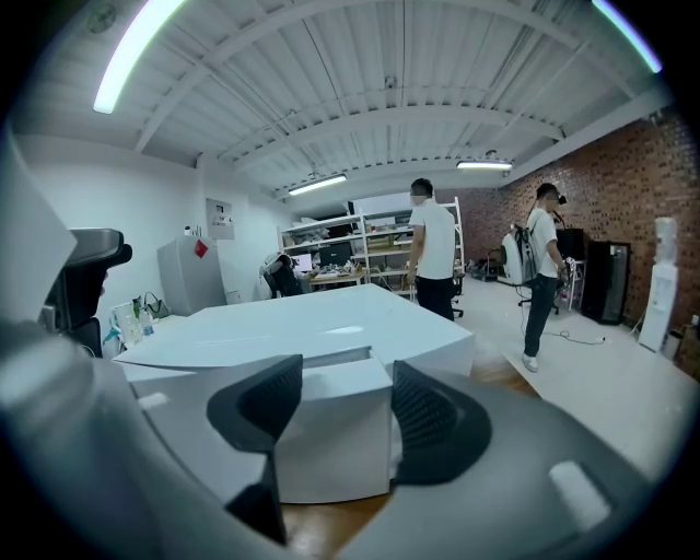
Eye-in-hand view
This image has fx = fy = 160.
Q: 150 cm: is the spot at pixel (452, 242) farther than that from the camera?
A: no
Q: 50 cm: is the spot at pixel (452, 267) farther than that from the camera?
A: yes
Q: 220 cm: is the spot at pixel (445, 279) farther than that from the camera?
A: no
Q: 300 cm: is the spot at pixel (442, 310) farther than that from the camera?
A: no
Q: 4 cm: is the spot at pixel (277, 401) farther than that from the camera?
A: yes
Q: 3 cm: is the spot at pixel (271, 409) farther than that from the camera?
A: yes
